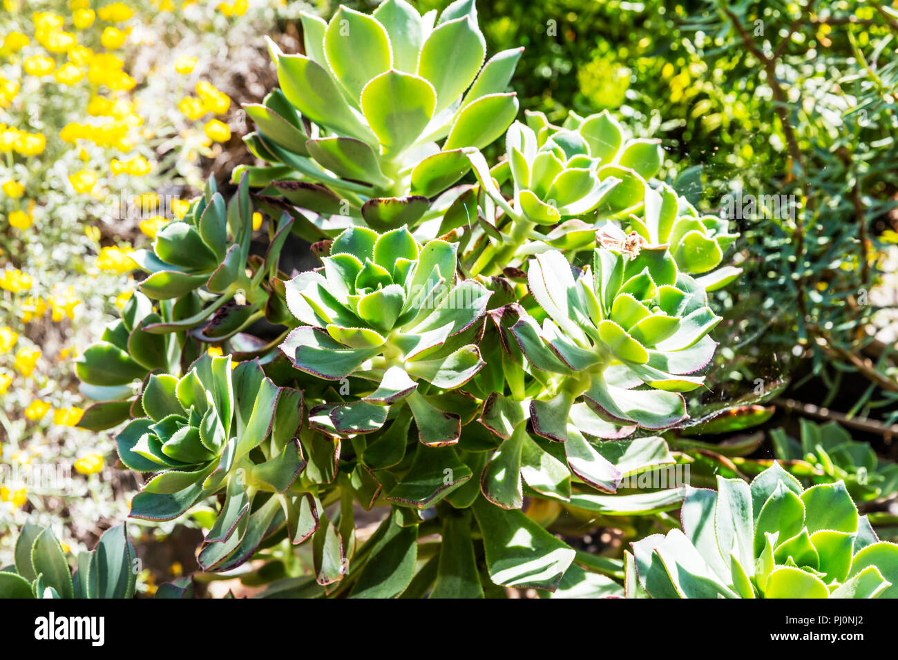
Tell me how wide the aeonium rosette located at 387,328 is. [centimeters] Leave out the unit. 12.5
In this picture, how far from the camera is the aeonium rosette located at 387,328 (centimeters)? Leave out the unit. 60.2
